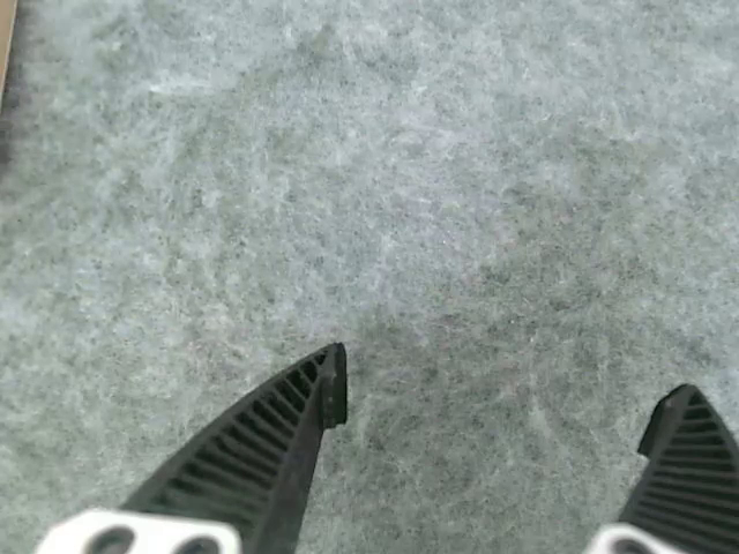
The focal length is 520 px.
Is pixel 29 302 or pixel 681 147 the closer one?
pixel 29 302

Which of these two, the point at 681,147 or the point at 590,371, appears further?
the point at 681,147

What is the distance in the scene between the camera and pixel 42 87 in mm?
156

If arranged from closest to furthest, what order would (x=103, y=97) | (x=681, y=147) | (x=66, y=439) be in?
(x=66, y=439) < (x=103, y=97) < (x=681, y=147)

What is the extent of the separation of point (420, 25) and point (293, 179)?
0.07 meters

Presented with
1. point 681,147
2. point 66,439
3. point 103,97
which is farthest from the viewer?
point 681,147

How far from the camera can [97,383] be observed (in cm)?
14.0

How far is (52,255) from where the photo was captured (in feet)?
0.48

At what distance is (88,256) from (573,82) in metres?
0.16

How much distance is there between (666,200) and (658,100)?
1.42 inches

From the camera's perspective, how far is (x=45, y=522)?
0.432 ft

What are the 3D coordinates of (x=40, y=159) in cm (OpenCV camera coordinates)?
(-9.8, -3.4, 15.1)

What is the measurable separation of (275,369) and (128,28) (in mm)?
115

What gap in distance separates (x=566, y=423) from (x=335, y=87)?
12.5 cm

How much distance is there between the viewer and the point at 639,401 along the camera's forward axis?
0.514 feet

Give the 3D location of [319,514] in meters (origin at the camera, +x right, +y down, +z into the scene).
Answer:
(-0.016, 0.063, 0.139)

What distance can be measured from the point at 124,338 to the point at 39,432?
1.22 inches

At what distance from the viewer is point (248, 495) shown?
0.09 meters

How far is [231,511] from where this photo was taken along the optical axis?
8.2cm

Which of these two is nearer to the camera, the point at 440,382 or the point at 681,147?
the point at 440,382

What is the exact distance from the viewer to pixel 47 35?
0.520 ft

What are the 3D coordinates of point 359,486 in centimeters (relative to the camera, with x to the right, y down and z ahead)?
(-0.6, 5.7, 14.2)

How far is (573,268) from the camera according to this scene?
16.3cm
